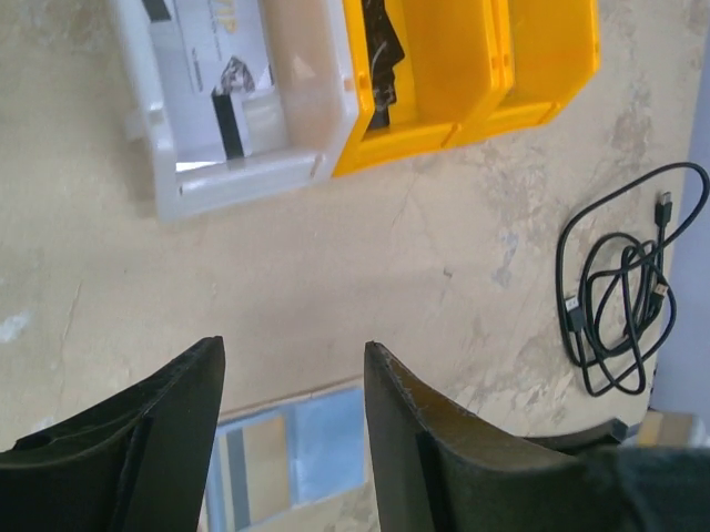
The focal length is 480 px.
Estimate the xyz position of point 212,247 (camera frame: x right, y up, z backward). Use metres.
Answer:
(-0.099, 0.013, -0.325)

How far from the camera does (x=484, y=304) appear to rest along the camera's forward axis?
49.3 centimetres

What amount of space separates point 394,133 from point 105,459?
312mm

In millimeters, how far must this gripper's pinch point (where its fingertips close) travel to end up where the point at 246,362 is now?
221

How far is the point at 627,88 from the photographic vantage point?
571mm

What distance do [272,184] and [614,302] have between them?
0.507 m

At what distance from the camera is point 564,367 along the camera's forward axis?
592mm

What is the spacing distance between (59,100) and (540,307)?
1.617 feet

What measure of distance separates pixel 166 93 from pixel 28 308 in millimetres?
154

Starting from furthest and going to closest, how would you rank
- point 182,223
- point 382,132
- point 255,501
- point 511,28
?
point 511,28, point 255,501, point 382,132, point 182,223

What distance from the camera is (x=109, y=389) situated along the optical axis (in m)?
0.301

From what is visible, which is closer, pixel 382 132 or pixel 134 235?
pixel 134 235

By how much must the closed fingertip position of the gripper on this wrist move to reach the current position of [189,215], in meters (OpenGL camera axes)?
(-0.082, 0.056, -0.137)

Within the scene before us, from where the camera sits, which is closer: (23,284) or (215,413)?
(215,413)

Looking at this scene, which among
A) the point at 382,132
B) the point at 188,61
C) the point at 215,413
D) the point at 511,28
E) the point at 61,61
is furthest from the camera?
the point at 511,28

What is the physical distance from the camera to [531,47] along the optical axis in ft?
1.397

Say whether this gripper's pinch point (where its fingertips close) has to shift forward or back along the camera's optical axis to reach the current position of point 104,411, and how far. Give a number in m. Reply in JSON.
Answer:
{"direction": "back", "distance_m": 0.063}

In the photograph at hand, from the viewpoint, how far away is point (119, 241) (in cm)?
29.0

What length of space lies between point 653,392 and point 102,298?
0.823 m

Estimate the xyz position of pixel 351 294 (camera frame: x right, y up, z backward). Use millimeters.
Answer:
(-4, -24, -398)

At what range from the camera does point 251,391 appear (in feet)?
1.181

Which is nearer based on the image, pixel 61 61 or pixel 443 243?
pixel 61 61

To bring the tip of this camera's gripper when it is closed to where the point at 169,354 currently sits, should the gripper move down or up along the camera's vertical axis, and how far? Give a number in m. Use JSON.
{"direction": "down", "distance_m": 0.035}

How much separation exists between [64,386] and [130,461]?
26.7cm

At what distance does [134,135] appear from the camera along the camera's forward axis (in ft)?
0.932

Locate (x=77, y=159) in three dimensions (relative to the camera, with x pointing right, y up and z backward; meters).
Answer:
(-0.165, 0.064, -0.270)

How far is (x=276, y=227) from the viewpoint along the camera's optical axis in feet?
1.151
